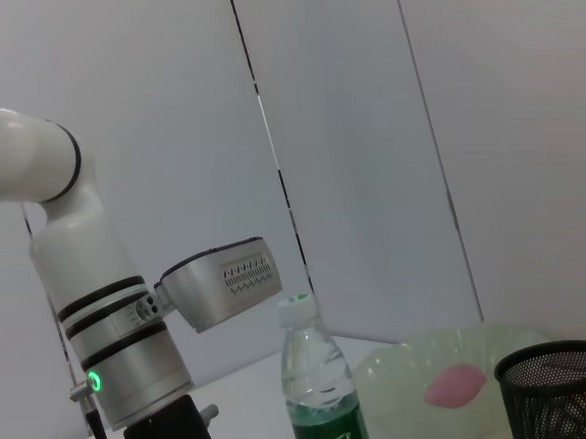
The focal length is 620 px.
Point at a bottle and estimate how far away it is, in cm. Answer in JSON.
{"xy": [320, 393], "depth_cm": 50.0}
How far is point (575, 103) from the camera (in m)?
0.581
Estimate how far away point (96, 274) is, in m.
0.429
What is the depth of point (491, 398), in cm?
54.0
